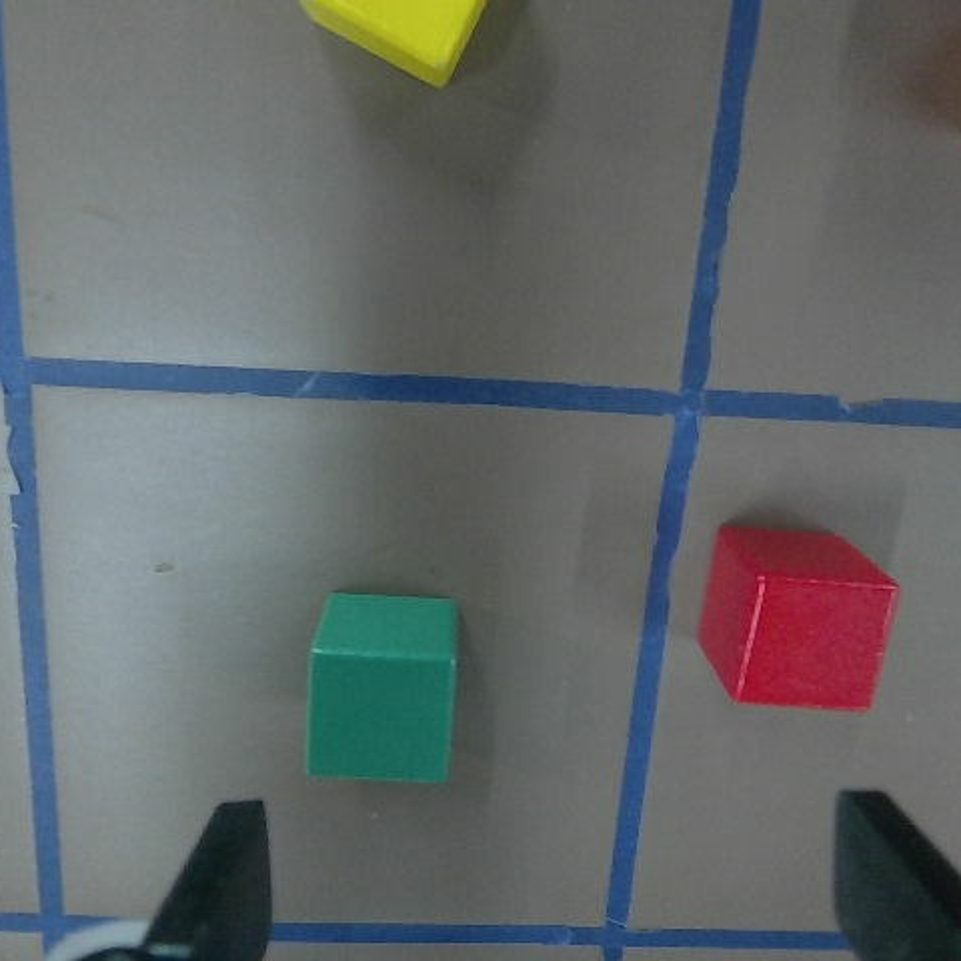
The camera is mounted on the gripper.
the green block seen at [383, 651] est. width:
5 centimeters
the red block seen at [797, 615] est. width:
6 centimeters
